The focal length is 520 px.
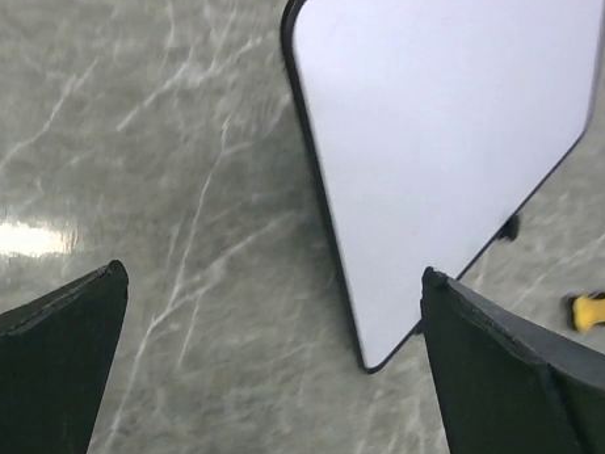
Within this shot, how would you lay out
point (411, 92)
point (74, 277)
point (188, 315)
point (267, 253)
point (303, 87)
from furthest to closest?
point (267, 253), point (188, 315), point (74, 277), point (411, 92), point (303, 87)

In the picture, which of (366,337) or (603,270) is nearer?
(366,337)

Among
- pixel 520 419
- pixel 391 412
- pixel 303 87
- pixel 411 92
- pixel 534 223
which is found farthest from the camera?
pixel 534 223

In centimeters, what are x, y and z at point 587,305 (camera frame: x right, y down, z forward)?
(30.7, 8.4, 55.7)

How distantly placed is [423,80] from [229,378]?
258 millimetres

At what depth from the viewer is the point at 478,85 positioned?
1.263 feet

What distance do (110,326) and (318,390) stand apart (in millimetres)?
317

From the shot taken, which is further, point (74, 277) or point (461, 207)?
point (461, 207)

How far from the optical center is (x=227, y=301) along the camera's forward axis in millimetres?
404

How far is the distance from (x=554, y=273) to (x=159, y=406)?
1.437 feet

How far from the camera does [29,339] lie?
0.308 ft

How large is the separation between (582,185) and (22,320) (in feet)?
2.12

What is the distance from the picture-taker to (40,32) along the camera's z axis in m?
0.37

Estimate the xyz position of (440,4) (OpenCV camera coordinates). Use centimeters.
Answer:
(8.4, -13.6, 31.2)

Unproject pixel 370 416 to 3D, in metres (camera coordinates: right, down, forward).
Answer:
(0.059, 0.163, 0.445)

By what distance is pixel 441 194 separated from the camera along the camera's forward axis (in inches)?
15.68

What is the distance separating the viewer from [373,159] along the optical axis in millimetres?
314

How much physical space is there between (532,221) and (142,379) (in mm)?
434

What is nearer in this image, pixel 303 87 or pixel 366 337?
pixel 303 87

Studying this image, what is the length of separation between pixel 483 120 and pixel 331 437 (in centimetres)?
28.6

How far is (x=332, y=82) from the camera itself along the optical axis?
0.867 ft

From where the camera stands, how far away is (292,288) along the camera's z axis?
0.43 metres

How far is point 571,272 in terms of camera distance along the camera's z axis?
0.58m
